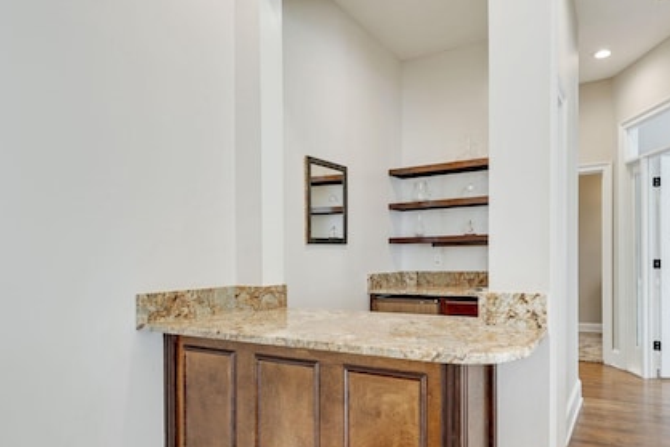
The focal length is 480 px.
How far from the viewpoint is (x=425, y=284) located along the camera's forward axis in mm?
3990

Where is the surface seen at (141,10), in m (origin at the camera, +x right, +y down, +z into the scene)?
(-0.76, -0.84, 2.07)

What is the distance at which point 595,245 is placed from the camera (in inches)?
259

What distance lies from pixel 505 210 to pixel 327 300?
1.79 meters

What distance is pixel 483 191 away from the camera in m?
3.75

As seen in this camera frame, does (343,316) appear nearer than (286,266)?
Yes

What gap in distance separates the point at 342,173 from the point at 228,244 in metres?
1.29

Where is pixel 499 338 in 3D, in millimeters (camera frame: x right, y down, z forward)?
(507, 356, 1396)

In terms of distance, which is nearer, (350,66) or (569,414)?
(569,414)

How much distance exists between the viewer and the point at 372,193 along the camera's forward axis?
3.80 metres

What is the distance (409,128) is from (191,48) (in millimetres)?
2371

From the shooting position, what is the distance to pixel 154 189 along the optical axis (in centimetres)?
205

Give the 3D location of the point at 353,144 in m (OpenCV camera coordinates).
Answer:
(0.15, -0.57, 3.60)

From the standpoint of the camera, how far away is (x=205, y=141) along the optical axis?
2.29m

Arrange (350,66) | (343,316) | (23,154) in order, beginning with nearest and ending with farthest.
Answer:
(23,154) → (343,316) → (350,66)

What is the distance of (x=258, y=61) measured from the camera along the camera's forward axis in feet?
7.83

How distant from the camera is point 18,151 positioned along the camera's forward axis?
164 cm

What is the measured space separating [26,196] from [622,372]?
187 inches

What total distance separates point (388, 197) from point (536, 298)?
98.7 inches

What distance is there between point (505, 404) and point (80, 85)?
74.1 inches

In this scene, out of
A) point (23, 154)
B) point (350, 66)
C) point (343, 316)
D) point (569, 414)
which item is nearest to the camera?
point (23, 154)

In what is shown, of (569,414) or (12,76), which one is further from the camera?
(569,414)

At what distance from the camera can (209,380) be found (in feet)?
6.04
